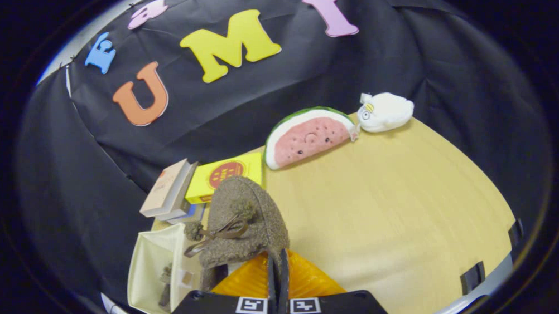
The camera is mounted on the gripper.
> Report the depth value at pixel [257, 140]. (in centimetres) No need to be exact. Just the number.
85
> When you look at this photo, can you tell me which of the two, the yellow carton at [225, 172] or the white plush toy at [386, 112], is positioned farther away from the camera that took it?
yellow carton
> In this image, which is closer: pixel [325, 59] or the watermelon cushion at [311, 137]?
watermelon cushion at [311, 137]
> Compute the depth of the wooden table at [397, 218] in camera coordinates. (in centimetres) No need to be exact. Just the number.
29
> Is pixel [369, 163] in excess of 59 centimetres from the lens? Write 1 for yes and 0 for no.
0
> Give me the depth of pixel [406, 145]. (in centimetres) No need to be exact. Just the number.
44
